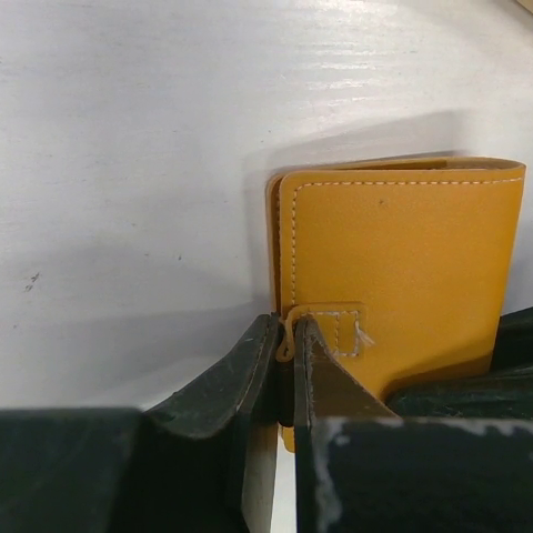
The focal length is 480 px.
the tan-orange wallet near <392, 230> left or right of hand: right
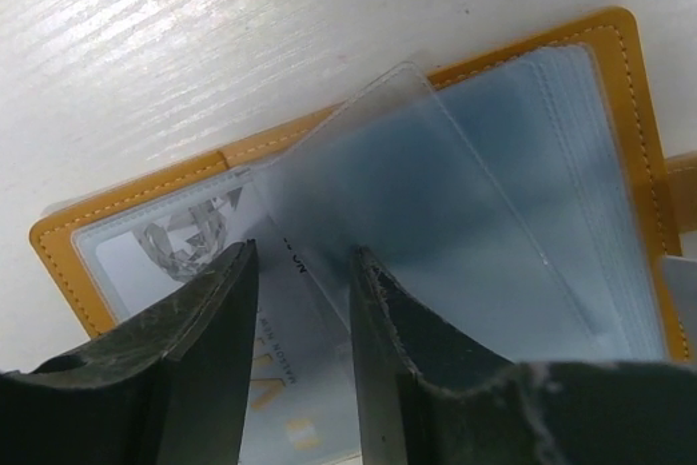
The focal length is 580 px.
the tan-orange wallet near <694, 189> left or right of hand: right
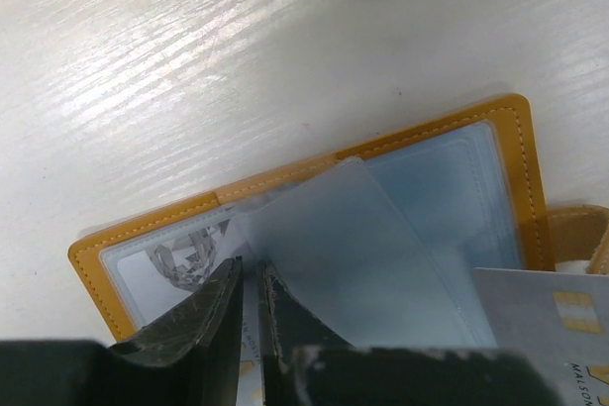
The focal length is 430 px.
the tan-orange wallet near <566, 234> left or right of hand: right
